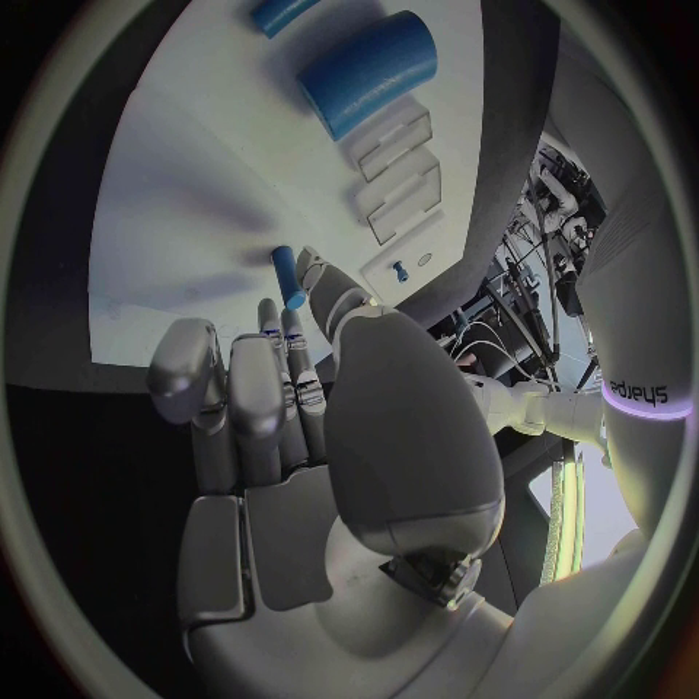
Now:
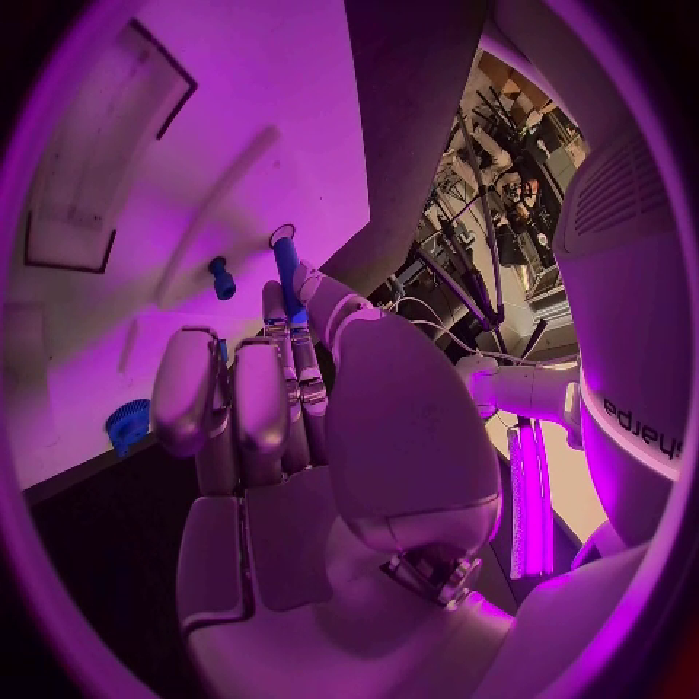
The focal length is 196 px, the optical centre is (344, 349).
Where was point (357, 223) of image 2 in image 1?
[455, 258]
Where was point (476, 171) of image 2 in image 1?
[540, 215]
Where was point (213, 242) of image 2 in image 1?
[401, 251]
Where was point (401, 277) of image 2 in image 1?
[467, 311]
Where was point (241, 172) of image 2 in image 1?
[424, 223]
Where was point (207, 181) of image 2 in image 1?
[412, 222]
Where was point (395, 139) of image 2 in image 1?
[484, 211]
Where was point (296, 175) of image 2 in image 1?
[439, 228]
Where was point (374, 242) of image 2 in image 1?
[460, 273]
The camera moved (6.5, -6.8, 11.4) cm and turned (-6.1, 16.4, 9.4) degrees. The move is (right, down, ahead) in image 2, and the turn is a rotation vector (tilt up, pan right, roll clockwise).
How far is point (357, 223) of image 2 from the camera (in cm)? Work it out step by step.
In image 1: (455, 258)
Lens distortion: too large to triangulate
Depth ≈ 20.9 cm
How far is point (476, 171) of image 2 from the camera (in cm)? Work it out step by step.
In image 1: (540, 215)
Lens distortion: too large to triangulate
Depth ≈ 45.5 cm
